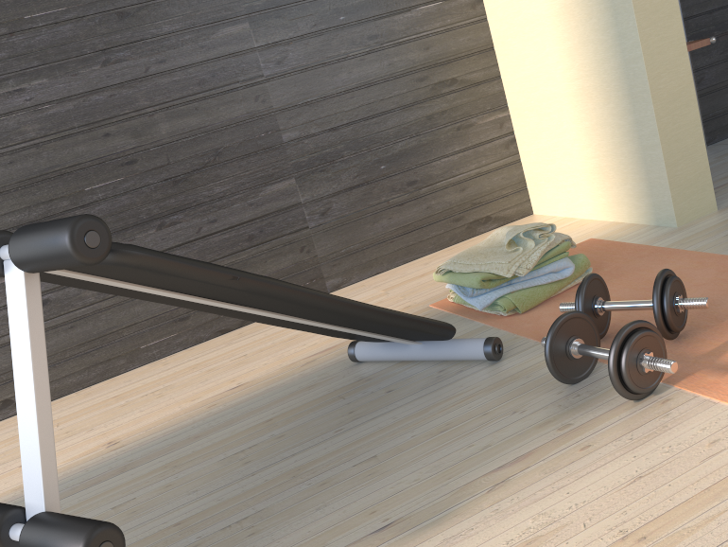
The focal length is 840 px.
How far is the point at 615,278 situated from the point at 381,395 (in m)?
0.89

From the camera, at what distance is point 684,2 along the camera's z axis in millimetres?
3910

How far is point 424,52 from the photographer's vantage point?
11.4ft

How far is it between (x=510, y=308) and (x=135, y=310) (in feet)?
4.66

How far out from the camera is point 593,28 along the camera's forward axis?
9.86 feet

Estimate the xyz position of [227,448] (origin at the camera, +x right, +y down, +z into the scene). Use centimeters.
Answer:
(-36, 46, 221)

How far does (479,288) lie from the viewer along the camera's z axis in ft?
8.46

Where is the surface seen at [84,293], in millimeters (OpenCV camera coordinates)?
(-1012, 73, 3048)

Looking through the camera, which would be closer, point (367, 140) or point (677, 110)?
point (677, 110)

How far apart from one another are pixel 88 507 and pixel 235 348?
103 centimetres

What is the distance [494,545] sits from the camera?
1480 mm

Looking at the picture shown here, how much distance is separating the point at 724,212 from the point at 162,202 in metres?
2.05

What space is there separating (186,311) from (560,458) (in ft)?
6.11

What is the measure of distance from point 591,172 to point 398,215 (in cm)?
80

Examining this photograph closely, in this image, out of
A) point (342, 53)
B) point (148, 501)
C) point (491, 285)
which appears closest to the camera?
point (148, 501)

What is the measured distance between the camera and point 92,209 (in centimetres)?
302

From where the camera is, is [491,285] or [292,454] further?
[491,285]

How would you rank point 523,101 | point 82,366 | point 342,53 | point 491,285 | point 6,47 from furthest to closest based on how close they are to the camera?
point 523,101
point 342,53
point 82,366
point 6,47
point 491,285

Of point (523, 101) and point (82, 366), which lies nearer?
point (82, 366)

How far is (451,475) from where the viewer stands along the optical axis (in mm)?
1754

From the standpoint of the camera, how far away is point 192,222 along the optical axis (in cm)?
317

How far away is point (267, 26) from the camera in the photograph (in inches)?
126

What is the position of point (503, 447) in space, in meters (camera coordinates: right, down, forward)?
(0.30, 0.37, 1.81)
